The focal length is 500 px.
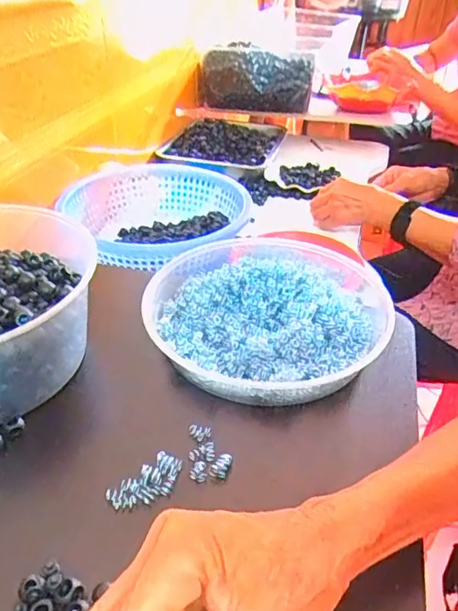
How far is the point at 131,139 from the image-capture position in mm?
1471

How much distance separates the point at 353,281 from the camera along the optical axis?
49.8cm

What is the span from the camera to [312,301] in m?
0.48

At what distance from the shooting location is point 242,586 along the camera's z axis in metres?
0.20

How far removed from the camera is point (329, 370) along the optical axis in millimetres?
414

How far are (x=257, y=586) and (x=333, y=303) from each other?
0.999 ft

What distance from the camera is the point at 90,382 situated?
20.68 inches

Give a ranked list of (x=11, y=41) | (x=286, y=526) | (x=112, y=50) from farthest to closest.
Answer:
(x=112, y=50), (x=11, y=41), (x=286, y=526)

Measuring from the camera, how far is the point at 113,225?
0.82 m

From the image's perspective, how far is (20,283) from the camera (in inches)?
16.54

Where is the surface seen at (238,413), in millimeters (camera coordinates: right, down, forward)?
(8, 89, 409)

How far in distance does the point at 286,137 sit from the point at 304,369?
0.91 m

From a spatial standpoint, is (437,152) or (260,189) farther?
(437,152)

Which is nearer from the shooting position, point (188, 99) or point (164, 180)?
point (164, 180)

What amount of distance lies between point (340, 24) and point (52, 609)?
154.6 cm

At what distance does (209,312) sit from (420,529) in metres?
0.27

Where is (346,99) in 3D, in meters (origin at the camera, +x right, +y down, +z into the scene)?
(0.278, -0.486, 1.169)

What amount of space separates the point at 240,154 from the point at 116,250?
22.32 inches

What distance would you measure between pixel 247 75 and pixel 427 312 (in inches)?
28.31

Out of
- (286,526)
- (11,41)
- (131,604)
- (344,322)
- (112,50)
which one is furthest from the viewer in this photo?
(112,50)

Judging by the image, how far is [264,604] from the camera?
202 mm

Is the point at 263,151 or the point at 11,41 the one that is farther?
the point at 263,151

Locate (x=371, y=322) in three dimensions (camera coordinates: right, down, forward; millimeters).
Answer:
(132, 16, 460)
